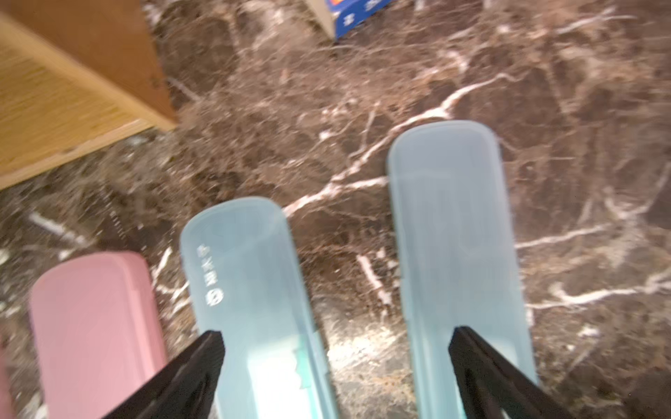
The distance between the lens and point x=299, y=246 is 17.7 centimeters.
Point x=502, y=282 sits 16.9 centimeters from the camera.
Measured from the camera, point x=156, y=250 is 18.1 centimeters away.
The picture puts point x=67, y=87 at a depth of 17.1 centimeters.
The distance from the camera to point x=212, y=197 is 18.2 centimeters.
